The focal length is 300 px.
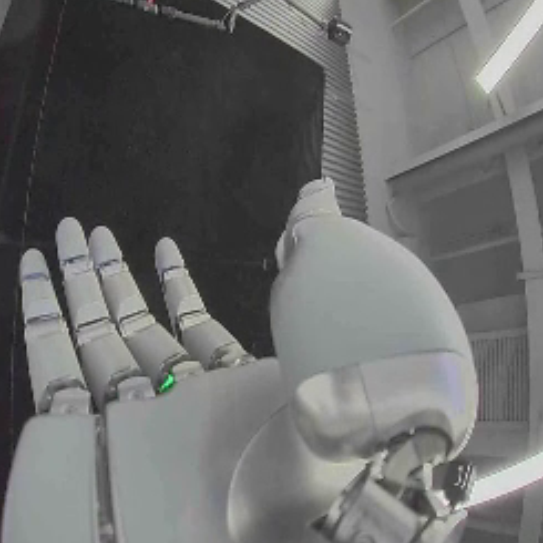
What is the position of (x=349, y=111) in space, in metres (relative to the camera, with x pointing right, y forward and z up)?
(0.494, 1.708, 0.781)

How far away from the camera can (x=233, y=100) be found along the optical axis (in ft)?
3.495

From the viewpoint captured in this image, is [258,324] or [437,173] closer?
[258,324]

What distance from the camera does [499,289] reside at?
6.949 ft

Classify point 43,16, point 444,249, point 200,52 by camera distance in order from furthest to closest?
point 444,249 → point 200,52 → point 43,16

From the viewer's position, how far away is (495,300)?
7.129 feet

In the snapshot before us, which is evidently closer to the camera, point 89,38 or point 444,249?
point 89,38

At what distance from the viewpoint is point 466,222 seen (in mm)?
2214

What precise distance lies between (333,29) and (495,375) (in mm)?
2487

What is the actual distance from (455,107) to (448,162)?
27.52 inches

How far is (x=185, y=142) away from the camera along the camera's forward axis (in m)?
0.952

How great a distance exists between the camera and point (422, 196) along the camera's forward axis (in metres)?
2.283

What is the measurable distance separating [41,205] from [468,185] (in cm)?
267.8

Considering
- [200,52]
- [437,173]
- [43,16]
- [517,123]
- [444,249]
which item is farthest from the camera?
[444,249]

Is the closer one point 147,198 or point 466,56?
point 147,198

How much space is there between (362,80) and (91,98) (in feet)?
6.061

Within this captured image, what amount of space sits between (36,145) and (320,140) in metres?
1.213

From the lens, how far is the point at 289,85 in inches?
49.16

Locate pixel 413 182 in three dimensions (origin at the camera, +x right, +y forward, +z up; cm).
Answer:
(109.3, 210.2, 50.5)

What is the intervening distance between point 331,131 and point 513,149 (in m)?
1.188

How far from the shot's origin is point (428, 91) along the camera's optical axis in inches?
92.09

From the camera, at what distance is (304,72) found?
1.316 metres

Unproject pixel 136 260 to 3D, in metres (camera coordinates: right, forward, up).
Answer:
(-0.413, 0.865, 0.016)
